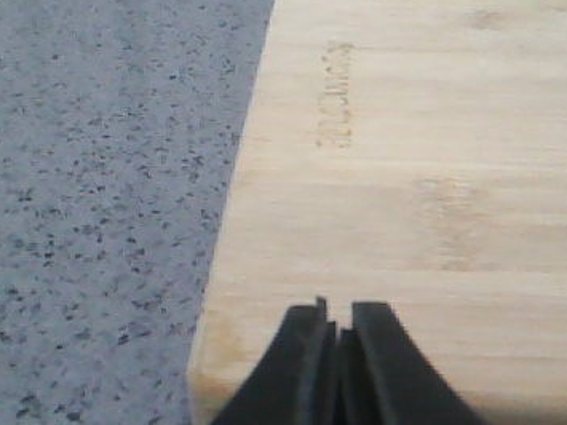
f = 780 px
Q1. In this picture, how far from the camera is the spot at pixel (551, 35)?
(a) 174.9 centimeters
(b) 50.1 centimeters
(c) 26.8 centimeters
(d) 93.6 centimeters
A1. (c)

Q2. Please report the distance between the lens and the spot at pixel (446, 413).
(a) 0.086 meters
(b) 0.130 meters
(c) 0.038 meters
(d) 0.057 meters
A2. (a)

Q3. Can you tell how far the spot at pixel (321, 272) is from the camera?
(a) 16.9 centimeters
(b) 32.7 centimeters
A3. (a)

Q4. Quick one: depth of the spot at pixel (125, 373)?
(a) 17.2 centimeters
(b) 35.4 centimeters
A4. (a)

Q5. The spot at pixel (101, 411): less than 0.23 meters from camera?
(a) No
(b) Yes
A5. (b)

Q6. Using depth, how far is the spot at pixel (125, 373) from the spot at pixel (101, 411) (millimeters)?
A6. 10 millimeters

